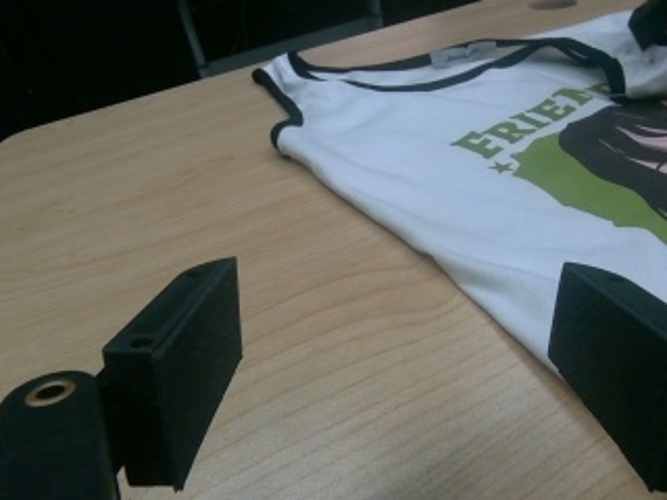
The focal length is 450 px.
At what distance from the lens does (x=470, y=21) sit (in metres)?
0.469

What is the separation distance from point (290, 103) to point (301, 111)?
2.2 cm

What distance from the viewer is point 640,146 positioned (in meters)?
0.226

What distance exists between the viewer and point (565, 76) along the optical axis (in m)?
0.304

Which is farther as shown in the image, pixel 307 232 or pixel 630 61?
pixel 630 61

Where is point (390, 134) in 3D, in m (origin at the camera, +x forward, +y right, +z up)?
(0.278, 0.036, 0.071)

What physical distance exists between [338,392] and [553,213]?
123 mm

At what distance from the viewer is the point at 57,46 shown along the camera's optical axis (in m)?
1.620

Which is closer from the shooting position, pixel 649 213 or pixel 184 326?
pixel 184 326

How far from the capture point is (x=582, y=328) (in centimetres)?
8.6

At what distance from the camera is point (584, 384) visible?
0.086m

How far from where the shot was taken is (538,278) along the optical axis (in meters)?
0.164

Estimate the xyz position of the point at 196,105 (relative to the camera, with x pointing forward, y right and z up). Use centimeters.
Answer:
(39.5, -11.7, 12.5)

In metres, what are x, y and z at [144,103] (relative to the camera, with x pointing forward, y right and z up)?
(0.422, -0.173, 0.135)

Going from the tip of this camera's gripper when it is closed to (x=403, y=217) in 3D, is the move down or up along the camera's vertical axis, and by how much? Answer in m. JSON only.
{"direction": "up", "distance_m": 0.022}

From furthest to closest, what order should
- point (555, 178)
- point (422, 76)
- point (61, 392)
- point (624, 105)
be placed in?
point (422, 76) > point (624, 105) > point (555, 178) > point (61, 392)

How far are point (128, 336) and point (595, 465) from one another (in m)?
0.119

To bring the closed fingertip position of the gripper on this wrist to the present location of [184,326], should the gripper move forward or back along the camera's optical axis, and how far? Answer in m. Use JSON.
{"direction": "back", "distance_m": 0.040}

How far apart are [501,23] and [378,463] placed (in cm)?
45.3

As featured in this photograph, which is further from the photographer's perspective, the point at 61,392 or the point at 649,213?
the point at 649,213

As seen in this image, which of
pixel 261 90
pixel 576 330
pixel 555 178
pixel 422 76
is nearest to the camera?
pixel 576 330

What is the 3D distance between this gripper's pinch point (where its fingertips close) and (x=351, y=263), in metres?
0.083

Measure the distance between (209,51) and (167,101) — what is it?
1.571 metres

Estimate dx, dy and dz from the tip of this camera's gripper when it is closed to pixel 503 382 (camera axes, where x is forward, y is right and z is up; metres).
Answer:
(0.026, 0.039, -0.034)

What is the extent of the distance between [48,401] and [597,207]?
206mm

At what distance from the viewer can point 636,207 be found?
0.189 meters

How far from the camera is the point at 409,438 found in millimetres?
131
